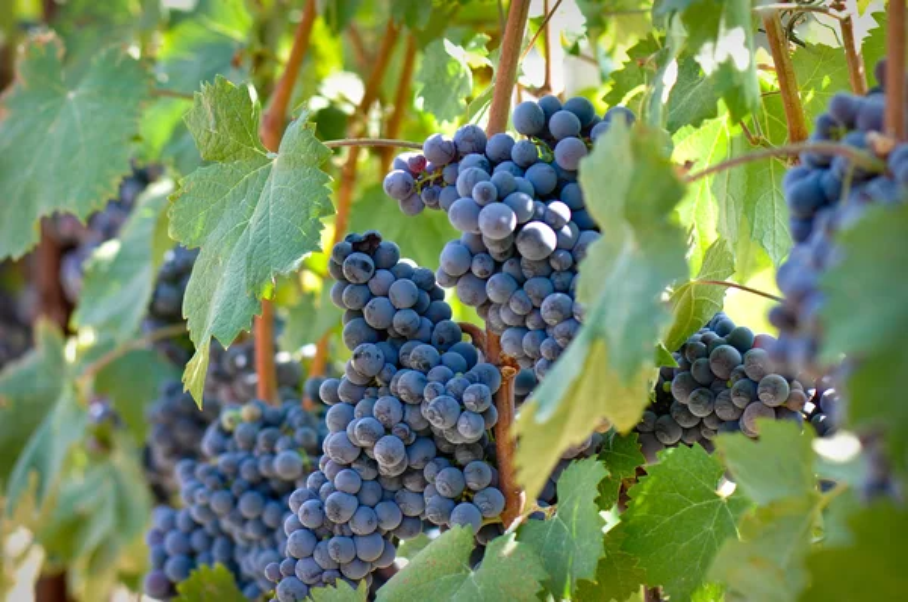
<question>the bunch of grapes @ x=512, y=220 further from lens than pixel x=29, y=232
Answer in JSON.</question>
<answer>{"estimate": false}</answer>
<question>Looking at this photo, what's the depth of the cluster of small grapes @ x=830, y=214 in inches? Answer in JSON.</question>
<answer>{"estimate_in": 21.9}</answer>
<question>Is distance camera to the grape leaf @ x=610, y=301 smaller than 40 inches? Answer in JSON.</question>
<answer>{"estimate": true}</answer>
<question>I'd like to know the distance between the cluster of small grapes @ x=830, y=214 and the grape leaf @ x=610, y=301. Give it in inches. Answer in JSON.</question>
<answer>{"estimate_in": 3.3}</answer>
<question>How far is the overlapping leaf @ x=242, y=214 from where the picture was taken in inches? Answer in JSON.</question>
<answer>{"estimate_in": 29.9}</answer>
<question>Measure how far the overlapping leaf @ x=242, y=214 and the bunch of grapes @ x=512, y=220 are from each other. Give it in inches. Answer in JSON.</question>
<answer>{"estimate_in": 6.4}</answer>
